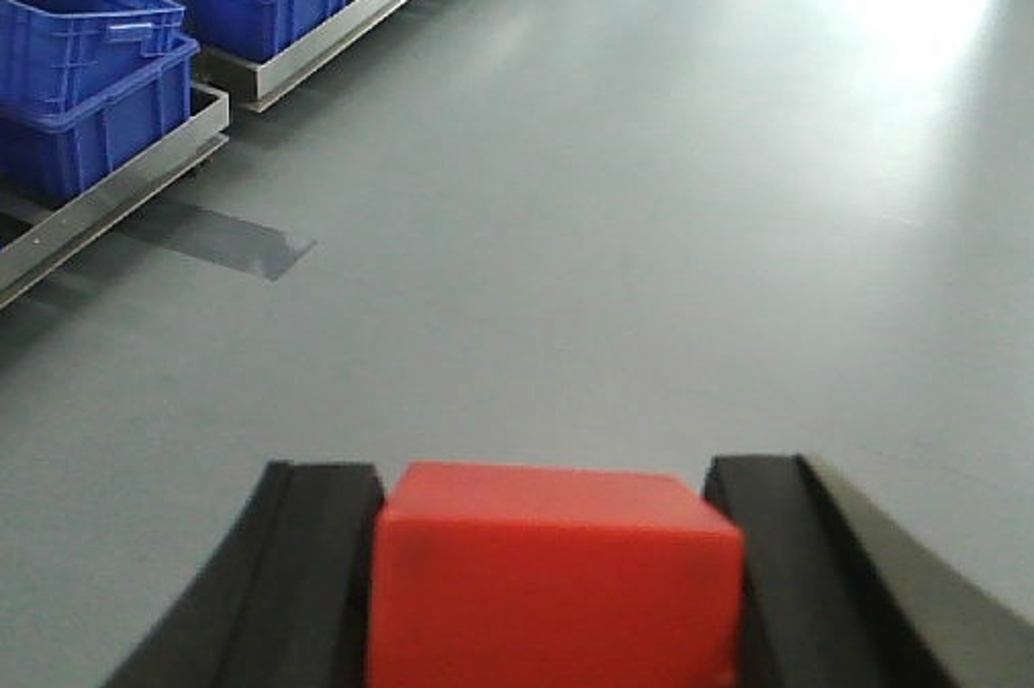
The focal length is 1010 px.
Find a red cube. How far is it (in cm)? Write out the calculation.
Position in the image: (554, 607)
Edges: (372, 618), (736, 633)
Size in the image = √((736 - 372)² + (633 - 618)²) = 364 px
Physical size ≈ 3.4 cm
Distance from the camera = focal length × physical size / size in the image = 1010 × 3.4 / 364 = 9.4 cm
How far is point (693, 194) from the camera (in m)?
2.013
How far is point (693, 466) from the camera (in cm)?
145.8
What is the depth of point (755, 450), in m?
1.481
